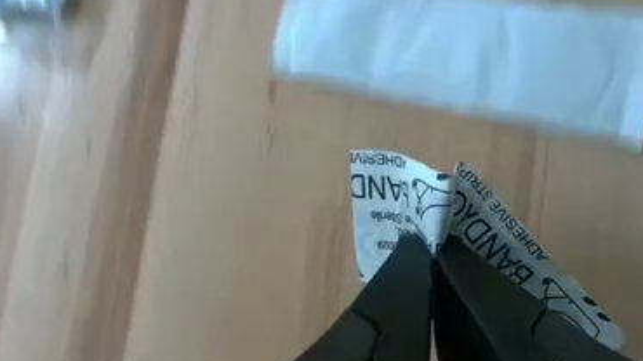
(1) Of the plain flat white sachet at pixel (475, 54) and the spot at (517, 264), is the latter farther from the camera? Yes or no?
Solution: no
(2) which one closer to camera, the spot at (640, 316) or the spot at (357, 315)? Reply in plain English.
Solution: From the camera's viewpoint, the closer of the spot at (640, 316) and the spot at (357, 315) is the spot at (357, 315).
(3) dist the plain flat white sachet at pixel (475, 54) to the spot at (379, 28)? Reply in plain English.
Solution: From the plain flat white sachet at pixel (475, 54) to the spot at (379, 28) it is 2.5 centimetres.
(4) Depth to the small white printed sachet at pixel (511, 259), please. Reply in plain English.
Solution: Measured from the camera, the small white printed sachet at pixel (511, 259) is 10.3 centimetres away.
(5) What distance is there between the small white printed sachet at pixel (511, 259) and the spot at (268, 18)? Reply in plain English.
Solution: Measured point to point, the small white printed sachet at pixel (511, 259) and the spot at (268, 18) are 8.9 centimetres apart.
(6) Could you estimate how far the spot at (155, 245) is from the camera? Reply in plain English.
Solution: The spot at (155, 245) has a depth from the camera of 15.4 centimetres.
